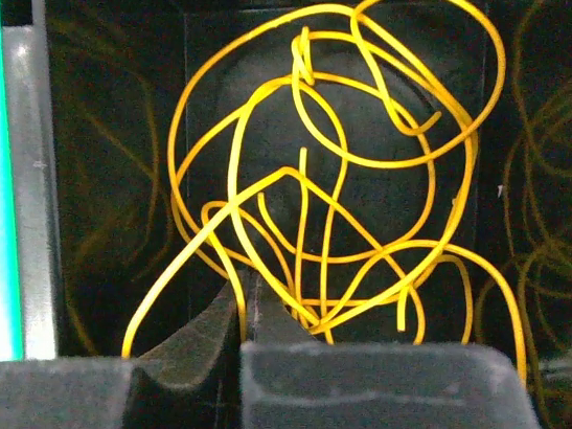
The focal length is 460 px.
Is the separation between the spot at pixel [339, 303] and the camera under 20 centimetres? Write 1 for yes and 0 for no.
1
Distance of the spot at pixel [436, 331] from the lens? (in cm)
Depth: 15.5 centimetres.
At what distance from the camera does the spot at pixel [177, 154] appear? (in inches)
Its depth is about 5.9 inches.
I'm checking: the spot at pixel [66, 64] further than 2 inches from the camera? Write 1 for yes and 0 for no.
1
